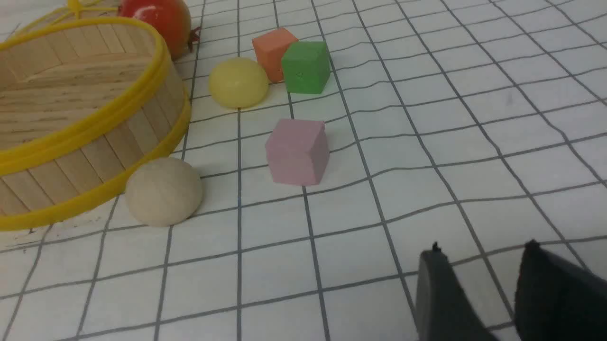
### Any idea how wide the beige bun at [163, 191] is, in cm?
5.4 cm.

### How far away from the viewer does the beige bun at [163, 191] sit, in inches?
11.8 in.

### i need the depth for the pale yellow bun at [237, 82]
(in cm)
39.5 cm.

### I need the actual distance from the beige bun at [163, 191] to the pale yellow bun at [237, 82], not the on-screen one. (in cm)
14.1 cm.

